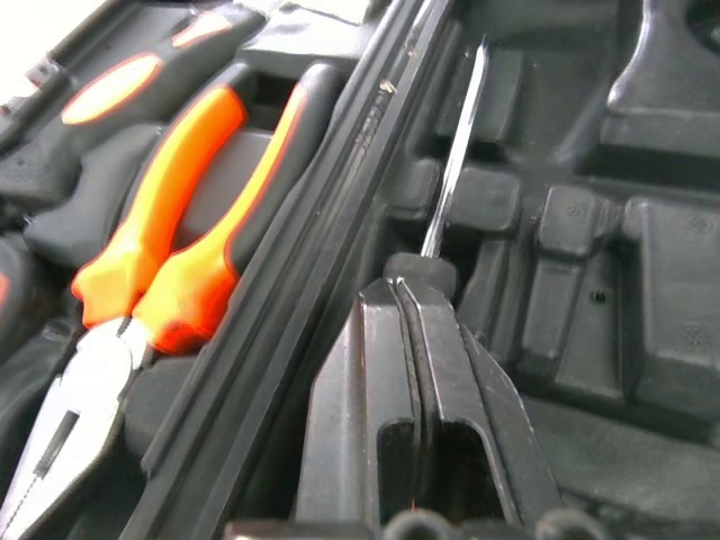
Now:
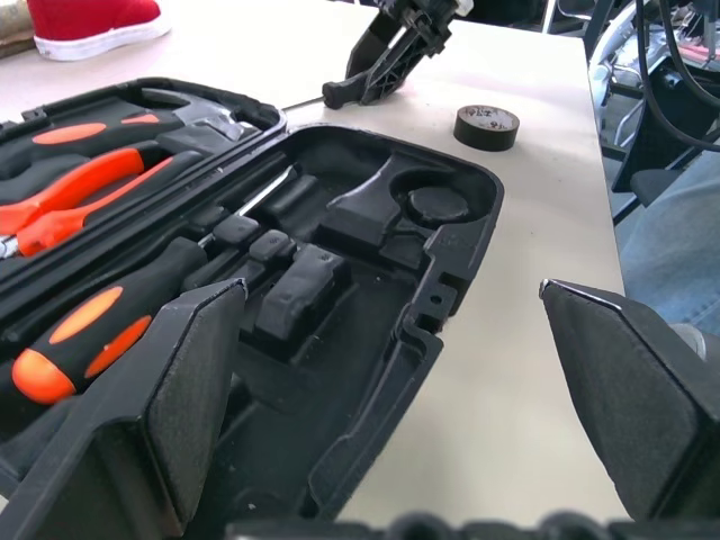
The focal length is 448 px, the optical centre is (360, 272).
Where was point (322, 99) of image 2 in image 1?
out of view
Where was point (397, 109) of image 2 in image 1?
out of view
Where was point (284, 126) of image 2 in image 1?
out of view
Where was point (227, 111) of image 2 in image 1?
out of view
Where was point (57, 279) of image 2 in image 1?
[261, 406]
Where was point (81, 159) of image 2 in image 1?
[150, 130]
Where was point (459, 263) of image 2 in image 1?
out of view
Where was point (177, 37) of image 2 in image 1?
out of view
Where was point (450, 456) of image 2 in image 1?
out of view
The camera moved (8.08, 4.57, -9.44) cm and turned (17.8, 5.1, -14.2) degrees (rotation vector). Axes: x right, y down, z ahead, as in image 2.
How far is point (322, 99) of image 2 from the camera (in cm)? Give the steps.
Same point in image 1: out of view, so can't triangulate
Depth ≈ 39.8 cm
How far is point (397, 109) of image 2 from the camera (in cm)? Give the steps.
Same point in image 1: out of view, so can't triangulate
Depth ≈ 38.9 cm
